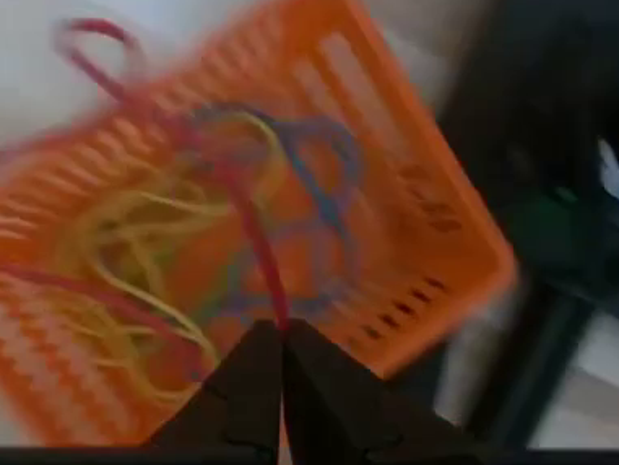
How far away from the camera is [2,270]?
0.17 m

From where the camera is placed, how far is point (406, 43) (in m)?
0.22

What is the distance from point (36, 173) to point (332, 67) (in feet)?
0.34

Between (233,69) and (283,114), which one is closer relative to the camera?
(233,69)

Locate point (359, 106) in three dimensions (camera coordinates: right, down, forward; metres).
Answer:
(0.016, -0.043, 0.187)

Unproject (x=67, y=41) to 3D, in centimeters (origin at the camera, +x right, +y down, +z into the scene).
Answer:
(-9.1, -7.2, 19.0)

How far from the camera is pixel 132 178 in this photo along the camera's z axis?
0.20 metres

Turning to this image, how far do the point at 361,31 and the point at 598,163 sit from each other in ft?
0.29

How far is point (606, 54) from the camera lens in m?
0.17

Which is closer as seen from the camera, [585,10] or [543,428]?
[585,10]

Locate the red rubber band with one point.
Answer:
(270, 277)

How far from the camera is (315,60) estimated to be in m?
0.19

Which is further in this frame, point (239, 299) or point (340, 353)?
point (239, 299)

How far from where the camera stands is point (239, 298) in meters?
0.21

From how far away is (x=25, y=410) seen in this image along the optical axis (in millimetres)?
143

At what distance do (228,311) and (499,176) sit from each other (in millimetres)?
116

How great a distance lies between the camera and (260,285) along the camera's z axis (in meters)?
0.21

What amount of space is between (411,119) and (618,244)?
11.0cm
